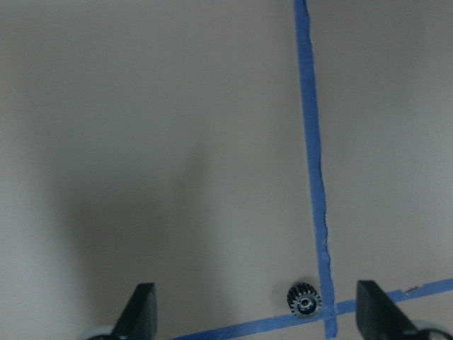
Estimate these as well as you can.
<question>To get the tool pointing straight at the small black toothed bearing gear, which way do I go and by how much?</question>
<answer>right by 4.0 cm, down by 3.9 cm</answer>
<question>would 10 cm of forward travel leave the gripper short of the small black toothed bearing gear</question>
<answer>nope</answer>
